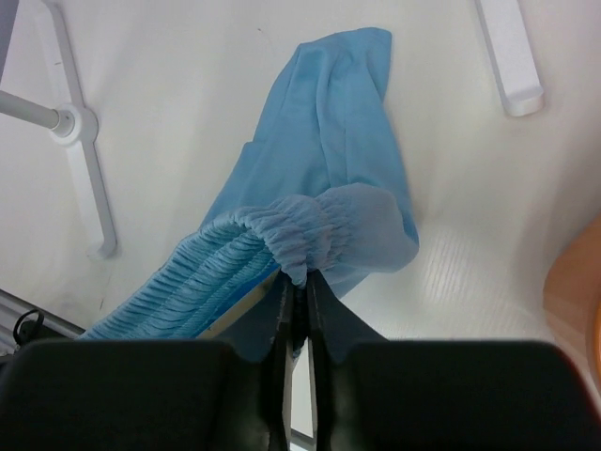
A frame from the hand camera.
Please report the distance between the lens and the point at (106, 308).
Approximately 48.0 centimeters
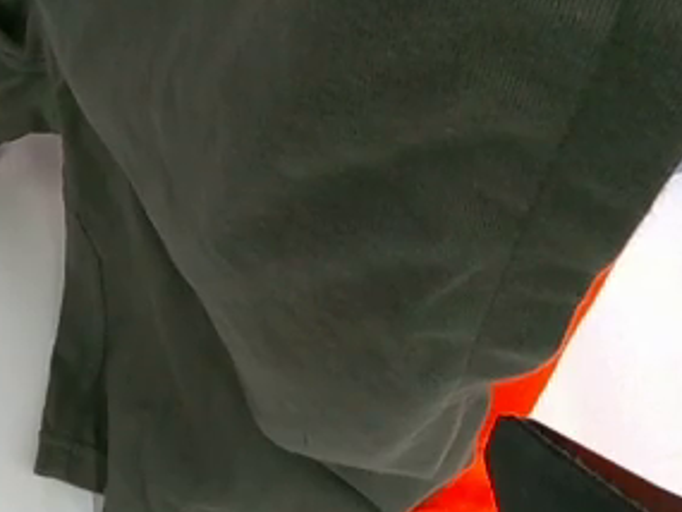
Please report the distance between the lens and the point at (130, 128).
Approximately 22.2 centimeters
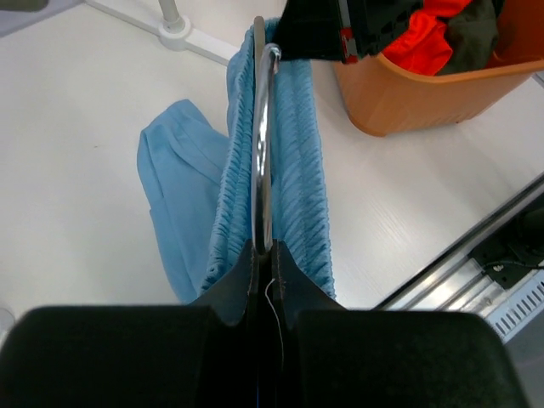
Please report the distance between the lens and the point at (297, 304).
Approximately 7.8 centimeters
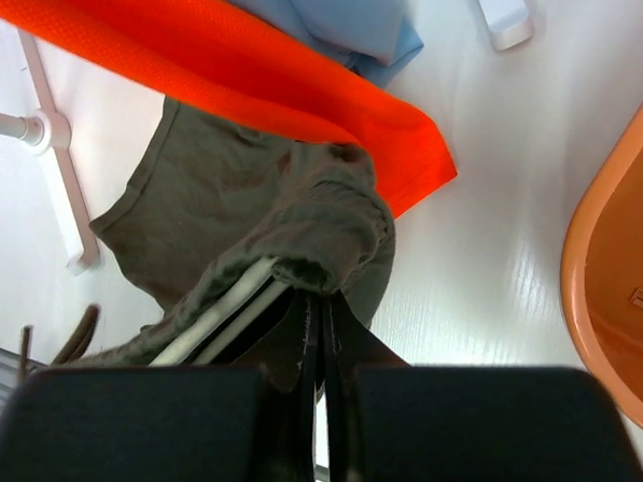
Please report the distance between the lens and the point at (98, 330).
Approximately 51.6 centimeters
